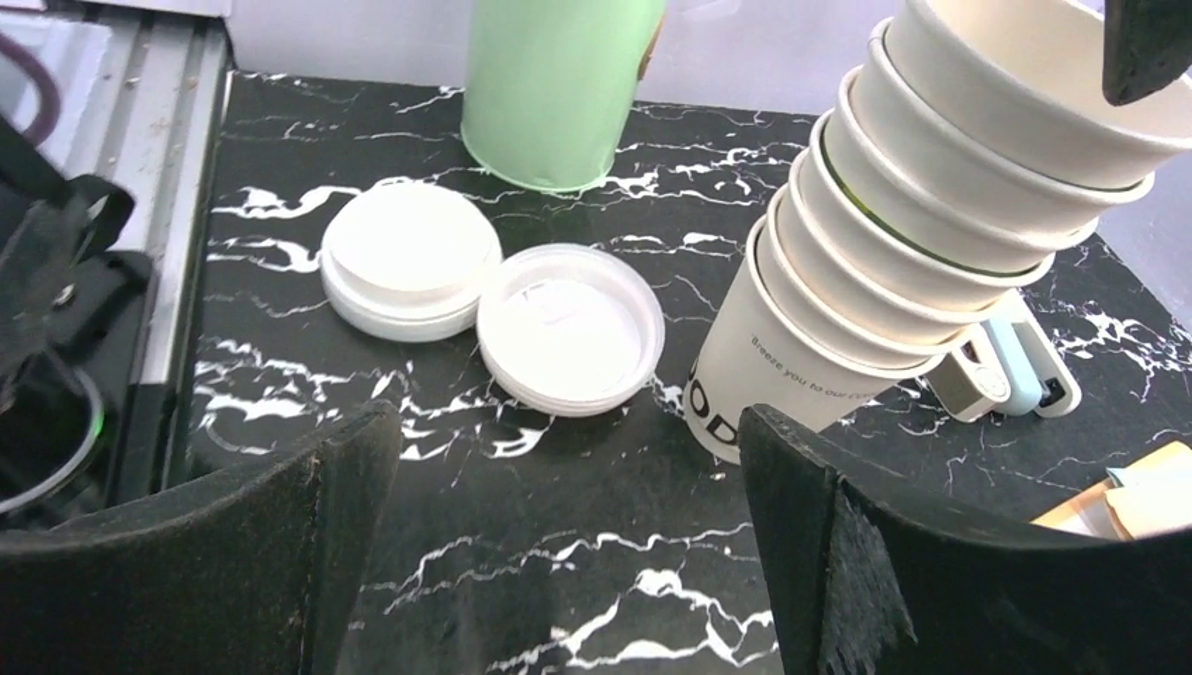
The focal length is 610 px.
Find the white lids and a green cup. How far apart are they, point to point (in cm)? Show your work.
White lids: pixel (411, 258), depth ≈ 29.8 cm
Green cup: pixel (555, 99), depth ≈ 34.5 cm
Difference across the image ≈ 11.8 cm
Depth difference = 34.5 - 29.8 = 4.7 cm
Straight-line distance = √(difference across the image² + depth difference²) = √(11.8² + 4.7²) = 12.7 cm
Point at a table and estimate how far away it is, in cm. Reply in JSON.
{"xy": [562, 591], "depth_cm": 25.4}
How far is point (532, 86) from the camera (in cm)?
34.1
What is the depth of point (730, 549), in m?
0.284
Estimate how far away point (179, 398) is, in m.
0.266
